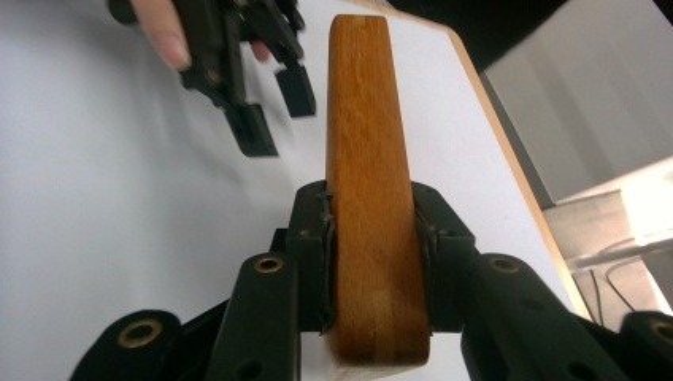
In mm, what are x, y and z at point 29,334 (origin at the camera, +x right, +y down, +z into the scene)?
(-149, 70, 167)

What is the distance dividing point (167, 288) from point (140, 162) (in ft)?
0.28

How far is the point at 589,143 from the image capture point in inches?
60.30

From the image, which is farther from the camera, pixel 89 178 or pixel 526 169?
pixel 526 169

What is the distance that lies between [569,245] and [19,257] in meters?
2.09

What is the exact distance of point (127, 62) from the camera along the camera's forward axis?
248 millimetres

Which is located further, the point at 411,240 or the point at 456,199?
the point at 456,199

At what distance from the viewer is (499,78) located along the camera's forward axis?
1840 millimetres

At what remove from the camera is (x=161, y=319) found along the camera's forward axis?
0.06 m

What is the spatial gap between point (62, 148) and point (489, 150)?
1.396ft

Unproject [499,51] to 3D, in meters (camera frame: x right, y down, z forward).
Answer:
(0.859, -0.729, 1.804)

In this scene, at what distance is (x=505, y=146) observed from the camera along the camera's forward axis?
460 mm

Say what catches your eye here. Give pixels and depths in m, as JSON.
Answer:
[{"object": "brown wooden block", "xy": [367, 183], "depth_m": 0.095}]

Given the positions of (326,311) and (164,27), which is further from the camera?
(164,27)

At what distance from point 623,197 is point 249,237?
9.428 feet

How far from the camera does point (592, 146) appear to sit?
4.992ft

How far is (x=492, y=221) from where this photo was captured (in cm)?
37.7

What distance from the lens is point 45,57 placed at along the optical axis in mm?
222
